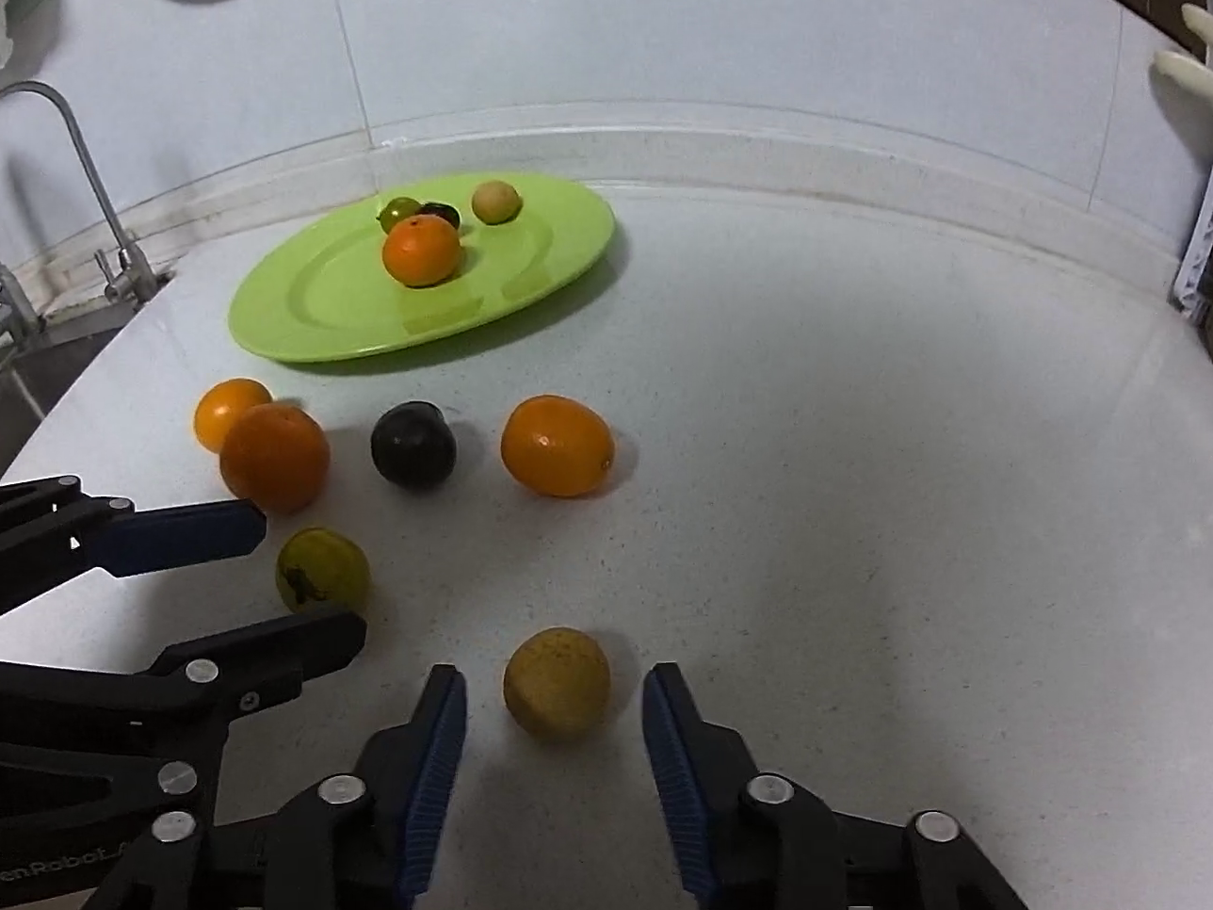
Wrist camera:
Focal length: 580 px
If someone blew on the green plate located at column 322, row 299 from the side facing away from the middle of the photo, which way would it drift in the image, right or left?
Answer:
Right
If a gradient fades the image to black at its bottom edge, which of the tan round fruit located at column 557, row 681 or the smoother orange located at column 557, row 443 would be dimmed more?
Answer:
The tan round fruit
